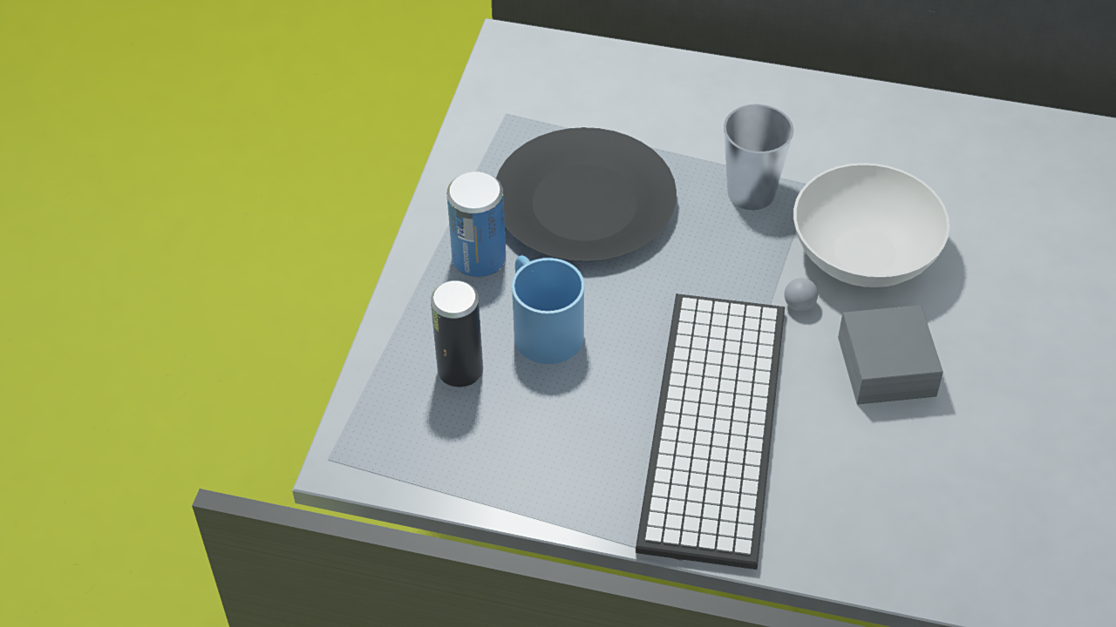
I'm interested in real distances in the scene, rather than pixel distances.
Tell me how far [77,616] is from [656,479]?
47.67 inches

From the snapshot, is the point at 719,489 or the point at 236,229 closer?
the point at 719,489

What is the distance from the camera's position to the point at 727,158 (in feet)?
6.937

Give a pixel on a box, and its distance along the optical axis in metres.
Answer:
(889, 354), 1.955 metres

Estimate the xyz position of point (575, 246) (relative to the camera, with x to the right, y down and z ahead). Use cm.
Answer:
(2.2, -8.2, 211.3)

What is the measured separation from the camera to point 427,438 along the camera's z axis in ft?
6.373

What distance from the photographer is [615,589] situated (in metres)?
1.566

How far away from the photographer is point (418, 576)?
162.6cm

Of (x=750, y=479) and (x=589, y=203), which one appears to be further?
(x=589, y=203)

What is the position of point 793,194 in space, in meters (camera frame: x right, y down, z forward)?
(0.296, -0.150, 2.177)

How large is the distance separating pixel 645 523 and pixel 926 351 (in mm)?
385

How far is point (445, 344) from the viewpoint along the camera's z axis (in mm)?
1926

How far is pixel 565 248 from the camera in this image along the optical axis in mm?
2105

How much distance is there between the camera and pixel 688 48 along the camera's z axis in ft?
7.992

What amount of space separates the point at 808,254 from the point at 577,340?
29.6 cm

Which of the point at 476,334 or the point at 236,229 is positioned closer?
the point at 476,334

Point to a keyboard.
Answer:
(712, 433)

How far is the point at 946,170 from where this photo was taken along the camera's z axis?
2.204 m

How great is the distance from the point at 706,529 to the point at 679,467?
85 mm
